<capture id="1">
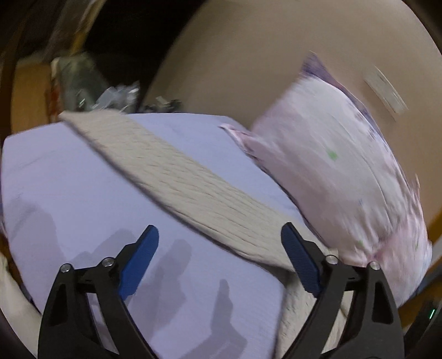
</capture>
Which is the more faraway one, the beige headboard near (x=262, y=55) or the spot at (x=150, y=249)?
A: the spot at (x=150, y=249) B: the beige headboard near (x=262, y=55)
B
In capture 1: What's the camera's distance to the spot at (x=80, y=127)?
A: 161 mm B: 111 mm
A
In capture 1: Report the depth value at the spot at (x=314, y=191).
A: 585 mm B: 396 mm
B
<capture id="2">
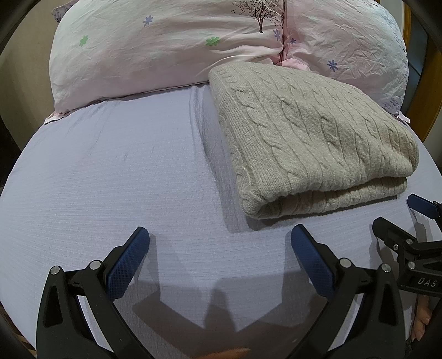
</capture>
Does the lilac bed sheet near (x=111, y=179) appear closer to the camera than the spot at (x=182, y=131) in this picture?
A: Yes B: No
A
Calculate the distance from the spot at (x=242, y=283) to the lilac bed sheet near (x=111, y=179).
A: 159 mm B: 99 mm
A
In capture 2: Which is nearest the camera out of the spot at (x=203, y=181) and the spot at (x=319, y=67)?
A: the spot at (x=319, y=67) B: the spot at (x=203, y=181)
B
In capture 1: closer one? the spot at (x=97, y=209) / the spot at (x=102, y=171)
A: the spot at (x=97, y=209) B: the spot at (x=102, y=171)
A
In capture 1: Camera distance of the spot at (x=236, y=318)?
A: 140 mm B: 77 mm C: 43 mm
A
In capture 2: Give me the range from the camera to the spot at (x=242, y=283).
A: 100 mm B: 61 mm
A
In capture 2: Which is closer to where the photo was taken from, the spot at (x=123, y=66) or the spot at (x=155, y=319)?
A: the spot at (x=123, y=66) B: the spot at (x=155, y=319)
B
